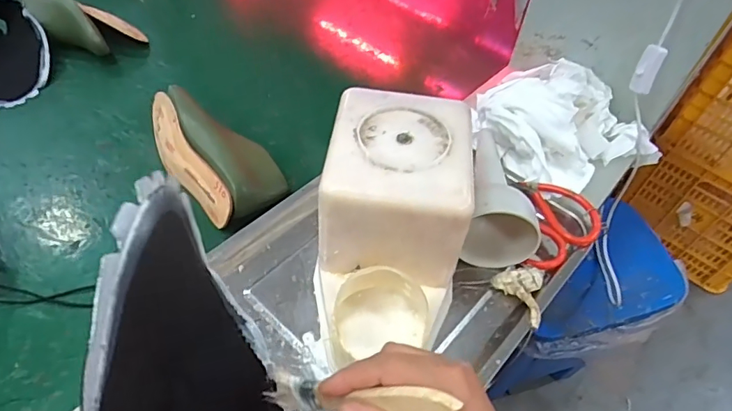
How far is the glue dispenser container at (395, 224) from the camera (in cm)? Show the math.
Endpoints: (352, 87), (345, 366)
Real size: about 25.8 cm
Size in pixels = sqrt((352 - 345)^2 + (366 - 87)^2) = 279 px
Focal length: about 490 px
Depth = focal length * real size / size in pixels = 490 * 25.8 / 279 = 45.3 cm
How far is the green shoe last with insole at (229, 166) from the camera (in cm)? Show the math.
Endpoints: (157, 91), (262, 210)
Real size: about 21.4 cm
Size in pixels = sqrt((262 - 157)^2 + (210 - 91)^2) = 159 px
Depth = focal length * real size / size in pixels = 490 * 21.4 / 159 = 65.9 cm
